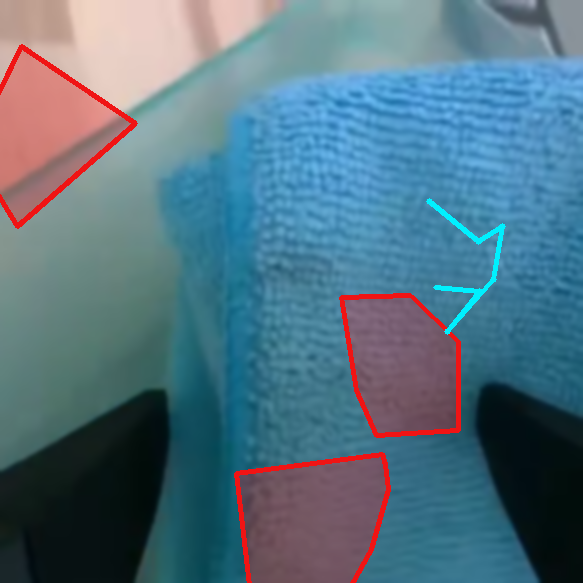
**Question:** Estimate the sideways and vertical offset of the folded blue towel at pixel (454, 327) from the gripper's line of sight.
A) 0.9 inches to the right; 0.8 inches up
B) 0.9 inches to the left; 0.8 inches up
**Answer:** A) 0.9 inches to the right; 0.8 inches up

